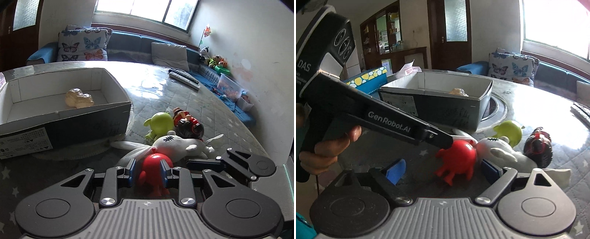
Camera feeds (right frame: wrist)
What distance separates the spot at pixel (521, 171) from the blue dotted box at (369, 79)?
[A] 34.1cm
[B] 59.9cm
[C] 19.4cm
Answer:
B
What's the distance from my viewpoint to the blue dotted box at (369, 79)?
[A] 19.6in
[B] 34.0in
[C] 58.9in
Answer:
A
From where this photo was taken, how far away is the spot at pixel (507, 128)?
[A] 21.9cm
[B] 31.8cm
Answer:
A
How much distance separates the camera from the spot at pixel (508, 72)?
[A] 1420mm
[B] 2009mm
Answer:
A
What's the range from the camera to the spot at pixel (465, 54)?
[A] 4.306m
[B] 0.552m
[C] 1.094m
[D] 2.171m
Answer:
D
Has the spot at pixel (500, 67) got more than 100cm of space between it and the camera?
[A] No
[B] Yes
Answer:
B
